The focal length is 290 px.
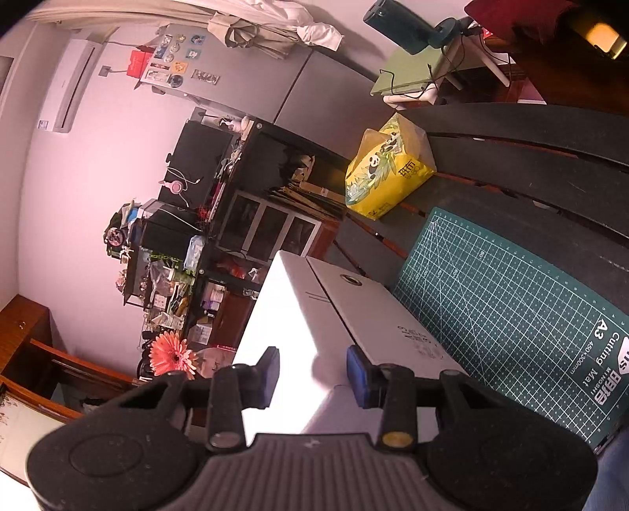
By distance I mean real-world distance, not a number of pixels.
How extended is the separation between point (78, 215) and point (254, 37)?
187.3 cm

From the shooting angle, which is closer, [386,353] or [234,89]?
[386,353]

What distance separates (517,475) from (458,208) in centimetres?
30.2

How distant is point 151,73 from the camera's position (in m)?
1.03

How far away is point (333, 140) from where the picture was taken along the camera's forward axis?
1461mm

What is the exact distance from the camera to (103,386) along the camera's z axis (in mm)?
2283

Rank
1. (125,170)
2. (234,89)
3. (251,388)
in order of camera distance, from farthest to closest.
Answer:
(125,170), (234,89), (251,388)

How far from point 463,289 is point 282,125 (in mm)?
1417

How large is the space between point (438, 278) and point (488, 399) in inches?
9.48

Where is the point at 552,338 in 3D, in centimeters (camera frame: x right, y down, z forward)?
(17.5, 3.9, 15.8)

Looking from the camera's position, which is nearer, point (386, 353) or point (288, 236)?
point (386, 353)

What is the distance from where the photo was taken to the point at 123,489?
0.04 metres

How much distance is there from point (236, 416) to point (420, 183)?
369mm

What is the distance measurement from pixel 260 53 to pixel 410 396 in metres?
1.63

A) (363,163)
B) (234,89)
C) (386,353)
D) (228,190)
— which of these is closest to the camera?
(386,353)

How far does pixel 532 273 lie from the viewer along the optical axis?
7.38 inches

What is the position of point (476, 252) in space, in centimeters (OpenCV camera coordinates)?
(15.8, -3.2, 25.0)

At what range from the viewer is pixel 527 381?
166 millimetres

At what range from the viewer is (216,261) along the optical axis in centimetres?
200.2

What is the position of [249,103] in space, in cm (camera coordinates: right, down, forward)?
(-32.1, -92.6, 125.6)

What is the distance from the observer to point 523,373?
0.563ft

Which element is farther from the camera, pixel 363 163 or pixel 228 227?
pixel 228 227

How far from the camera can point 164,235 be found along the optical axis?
162.1cm
